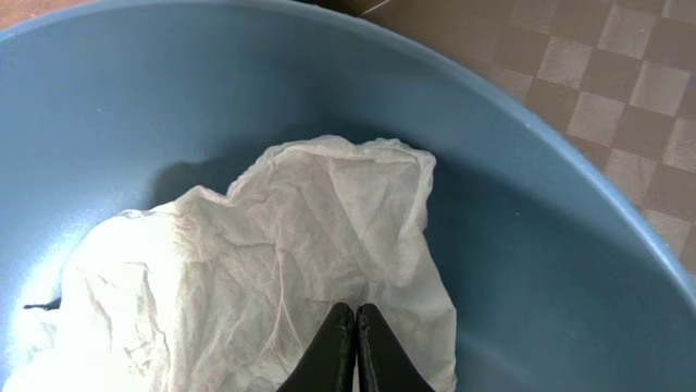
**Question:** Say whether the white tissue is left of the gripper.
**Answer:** Yes.

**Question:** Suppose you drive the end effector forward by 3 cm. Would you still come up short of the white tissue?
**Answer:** No.

